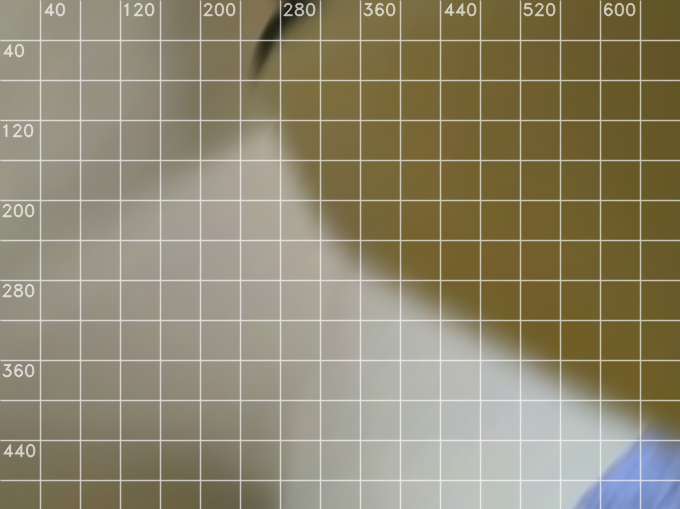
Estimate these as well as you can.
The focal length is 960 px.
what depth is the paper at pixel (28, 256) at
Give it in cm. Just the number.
8.2
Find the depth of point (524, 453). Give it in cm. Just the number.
11.7
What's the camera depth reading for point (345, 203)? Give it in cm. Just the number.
6.1
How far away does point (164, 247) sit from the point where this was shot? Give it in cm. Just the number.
8.9
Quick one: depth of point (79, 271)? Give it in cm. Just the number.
8.5
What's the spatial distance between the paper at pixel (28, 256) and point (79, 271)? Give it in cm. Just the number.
0.5
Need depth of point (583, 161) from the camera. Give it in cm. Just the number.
4.2
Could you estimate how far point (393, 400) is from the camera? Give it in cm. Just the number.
10.5
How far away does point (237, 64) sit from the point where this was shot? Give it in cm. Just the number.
9.2
